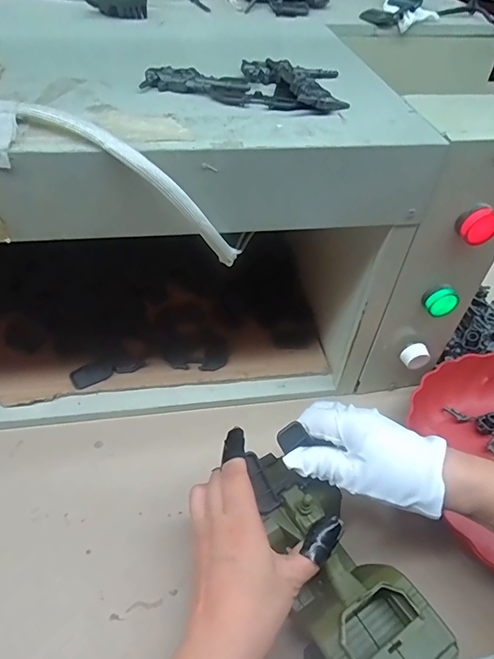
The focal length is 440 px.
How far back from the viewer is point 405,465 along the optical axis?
29.9 centimetres

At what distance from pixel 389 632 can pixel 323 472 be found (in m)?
0.113

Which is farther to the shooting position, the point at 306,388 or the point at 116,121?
the point at 306,388

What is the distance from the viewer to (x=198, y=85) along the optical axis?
1.053 ft

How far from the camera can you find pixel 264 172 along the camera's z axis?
0.285 metres

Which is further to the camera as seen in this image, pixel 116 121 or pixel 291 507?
pixel 291 507

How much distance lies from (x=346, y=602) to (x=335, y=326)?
275 mm

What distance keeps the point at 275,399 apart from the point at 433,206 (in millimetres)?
241

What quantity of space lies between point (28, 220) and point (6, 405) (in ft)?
0.776

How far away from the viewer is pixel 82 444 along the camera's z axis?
1.397ft

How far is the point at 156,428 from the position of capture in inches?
17.23

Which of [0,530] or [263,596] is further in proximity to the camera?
[0,530]

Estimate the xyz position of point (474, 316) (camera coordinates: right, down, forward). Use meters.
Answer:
(0.271, -0.015, 0.529)

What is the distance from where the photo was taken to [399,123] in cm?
30.7

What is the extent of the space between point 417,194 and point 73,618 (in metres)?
0.398

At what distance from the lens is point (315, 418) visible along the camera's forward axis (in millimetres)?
333

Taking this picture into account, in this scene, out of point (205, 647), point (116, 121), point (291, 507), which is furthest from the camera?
point (291, 507)

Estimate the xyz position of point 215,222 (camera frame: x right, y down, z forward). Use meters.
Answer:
(-0.021, -0.072, 0.298)

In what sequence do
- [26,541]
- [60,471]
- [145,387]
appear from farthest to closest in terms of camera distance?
[145,387] > [60,471] > [26,541]

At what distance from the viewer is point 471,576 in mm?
375

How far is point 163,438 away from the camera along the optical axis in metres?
0.431

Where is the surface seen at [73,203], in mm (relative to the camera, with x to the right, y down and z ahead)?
(-109, -78, 277)

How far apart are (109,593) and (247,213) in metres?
0.306
